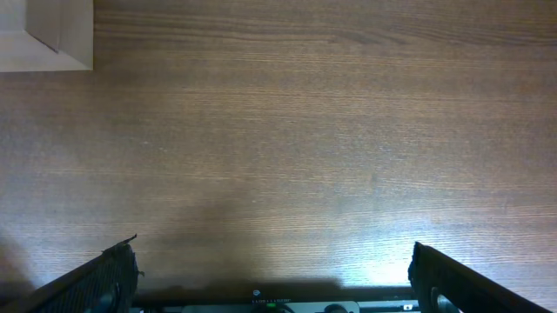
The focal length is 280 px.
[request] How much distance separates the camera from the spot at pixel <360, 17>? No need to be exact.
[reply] Maybe 38 cm.
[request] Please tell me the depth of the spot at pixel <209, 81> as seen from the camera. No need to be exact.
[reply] Close to 36 cm.
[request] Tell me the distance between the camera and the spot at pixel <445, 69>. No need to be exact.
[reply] Looks like 37 cm.
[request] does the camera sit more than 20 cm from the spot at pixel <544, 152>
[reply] yes
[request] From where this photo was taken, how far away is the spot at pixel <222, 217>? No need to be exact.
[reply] Looks like 35 cm.
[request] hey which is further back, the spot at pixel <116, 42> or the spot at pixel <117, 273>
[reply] the spot at pixel <116, 42>
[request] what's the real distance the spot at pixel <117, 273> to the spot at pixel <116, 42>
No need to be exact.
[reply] Roughly 37 cm.
